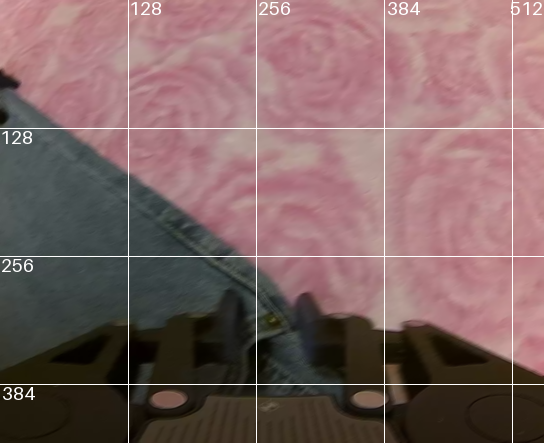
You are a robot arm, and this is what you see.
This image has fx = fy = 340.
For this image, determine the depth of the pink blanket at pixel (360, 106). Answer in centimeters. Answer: 19.4 cm
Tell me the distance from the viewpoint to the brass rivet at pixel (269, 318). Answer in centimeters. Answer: 14.5 cm
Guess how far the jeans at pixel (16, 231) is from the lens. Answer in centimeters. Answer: 21.1 cm
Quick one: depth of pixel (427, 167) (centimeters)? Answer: 17.4 cm
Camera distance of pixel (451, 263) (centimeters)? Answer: 15.5 cm
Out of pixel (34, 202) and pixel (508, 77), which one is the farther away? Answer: Pixel (34, 202)
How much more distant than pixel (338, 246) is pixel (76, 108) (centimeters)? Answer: 7.2 cm
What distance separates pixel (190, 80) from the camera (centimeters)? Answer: 22.5 cm
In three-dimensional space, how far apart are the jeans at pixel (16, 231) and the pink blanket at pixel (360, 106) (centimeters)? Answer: 26.0 cm
